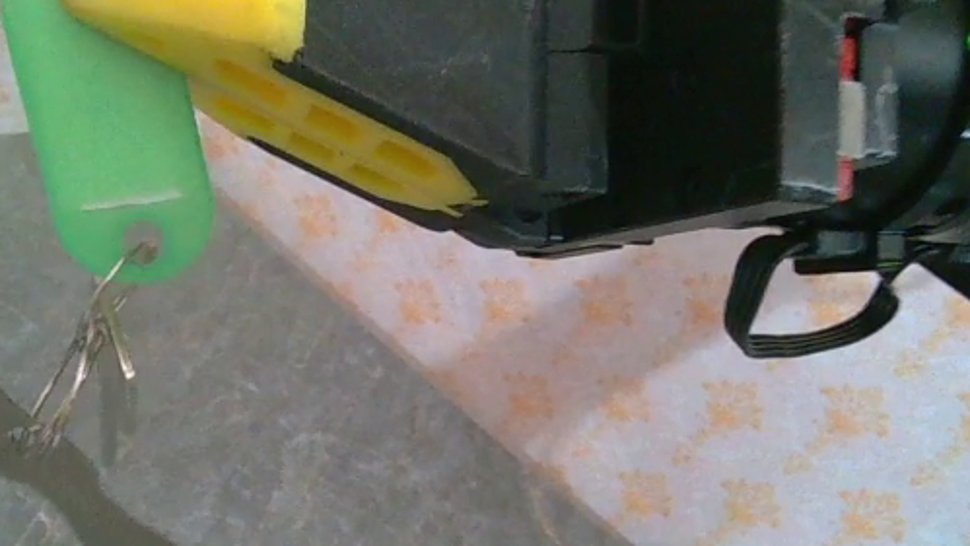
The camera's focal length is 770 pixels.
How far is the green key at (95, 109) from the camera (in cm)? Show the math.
Physical size ≈ 2.2 cm
Edges: (30, 127), (187, 86)
Apparent size = √((187 - 30)² + (127 - 86)²) = 162 px
Depth = focal length · physical size / apparent size = 770 · 2.2 / 162 = 10.5 cm
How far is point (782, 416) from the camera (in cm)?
64.2
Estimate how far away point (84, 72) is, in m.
0.104
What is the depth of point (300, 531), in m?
0.520
